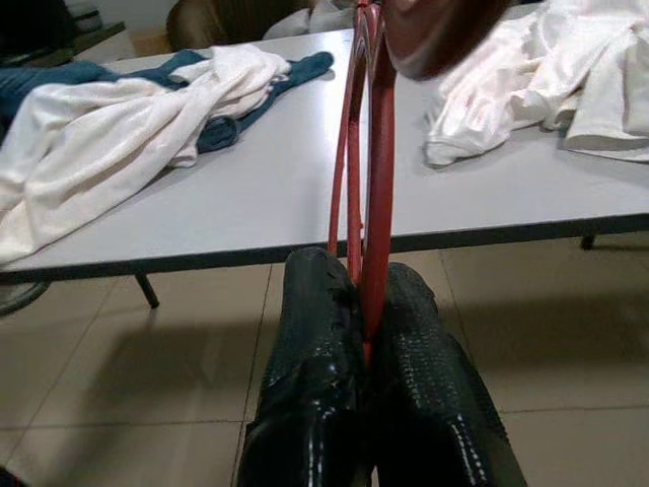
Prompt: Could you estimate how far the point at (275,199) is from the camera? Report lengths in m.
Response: 0.344

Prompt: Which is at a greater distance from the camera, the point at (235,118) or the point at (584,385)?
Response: point at (584,385)

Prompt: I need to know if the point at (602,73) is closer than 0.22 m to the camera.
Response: no

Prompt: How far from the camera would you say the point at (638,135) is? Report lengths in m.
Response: 0.314

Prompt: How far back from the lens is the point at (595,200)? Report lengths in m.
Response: 0.285

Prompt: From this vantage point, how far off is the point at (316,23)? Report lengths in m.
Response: 1.422

